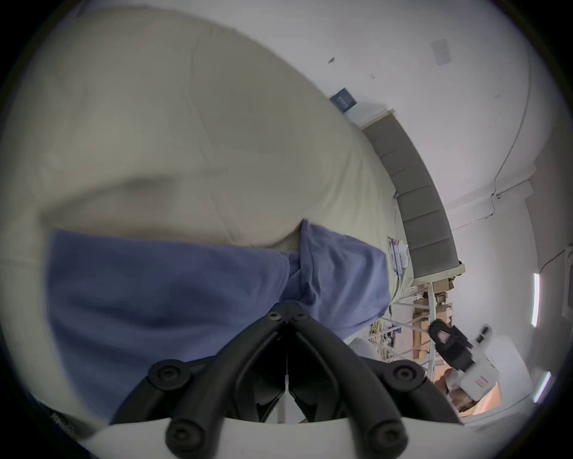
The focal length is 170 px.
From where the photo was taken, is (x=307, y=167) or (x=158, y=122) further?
(x=307, y=167)

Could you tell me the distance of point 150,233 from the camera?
128 mm

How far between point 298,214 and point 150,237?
0.733 feet

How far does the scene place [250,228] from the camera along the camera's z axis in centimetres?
21.7

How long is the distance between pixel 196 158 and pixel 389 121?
1.384 metres

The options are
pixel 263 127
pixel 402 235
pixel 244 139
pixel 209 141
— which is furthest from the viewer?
pixel 402 235

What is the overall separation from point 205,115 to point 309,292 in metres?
0.315

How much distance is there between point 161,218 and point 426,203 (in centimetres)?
113.3

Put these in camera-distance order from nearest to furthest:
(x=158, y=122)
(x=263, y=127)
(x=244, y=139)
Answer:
(x=158, y=122) < (x=244, y=139) < (x=263, y=127)

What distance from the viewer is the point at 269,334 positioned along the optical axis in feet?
0.232

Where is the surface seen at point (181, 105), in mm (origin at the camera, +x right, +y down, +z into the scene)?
(-166, -199, 187)

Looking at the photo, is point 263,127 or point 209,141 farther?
point 263,127

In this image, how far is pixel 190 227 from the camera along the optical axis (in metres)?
0.161

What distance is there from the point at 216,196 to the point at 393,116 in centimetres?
142.6

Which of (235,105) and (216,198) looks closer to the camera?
(216,198)

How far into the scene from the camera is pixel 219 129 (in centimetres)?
23.2

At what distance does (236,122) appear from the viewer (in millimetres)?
268

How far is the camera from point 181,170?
0.169 m

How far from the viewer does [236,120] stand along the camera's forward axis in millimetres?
269

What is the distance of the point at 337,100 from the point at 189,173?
1.227m

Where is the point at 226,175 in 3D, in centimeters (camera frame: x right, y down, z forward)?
(-8.2, -7.5, 21.6)

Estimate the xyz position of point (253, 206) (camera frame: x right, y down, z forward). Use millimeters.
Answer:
(-46, -33, 233)

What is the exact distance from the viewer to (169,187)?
154 mm
